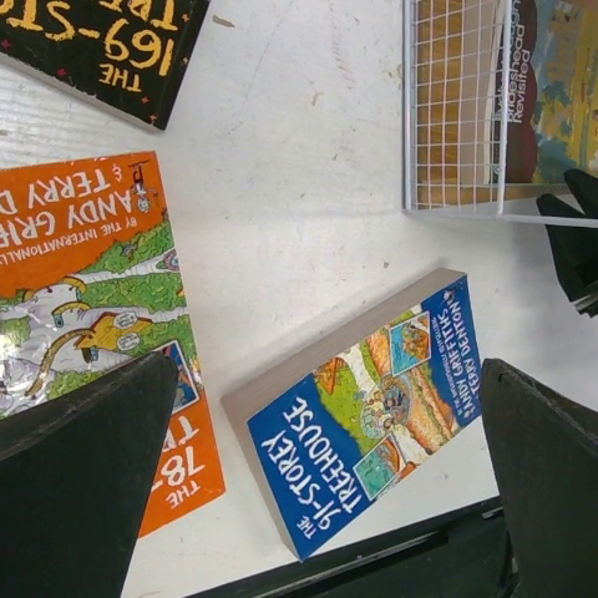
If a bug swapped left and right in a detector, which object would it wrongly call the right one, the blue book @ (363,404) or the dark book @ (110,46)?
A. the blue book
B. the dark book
B. the dark book
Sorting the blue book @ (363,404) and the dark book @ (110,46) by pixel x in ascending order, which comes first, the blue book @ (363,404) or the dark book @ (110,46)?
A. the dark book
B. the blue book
A. the dark book
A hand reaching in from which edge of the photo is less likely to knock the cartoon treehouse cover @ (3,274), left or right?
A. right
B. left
A. right
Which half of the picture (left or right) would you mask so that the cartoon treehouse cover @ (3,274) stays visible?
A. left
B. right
B. right
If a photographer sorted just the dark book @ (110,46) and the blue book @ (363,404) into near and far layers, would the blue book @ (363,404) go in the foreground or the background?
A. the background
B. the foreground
A. the background
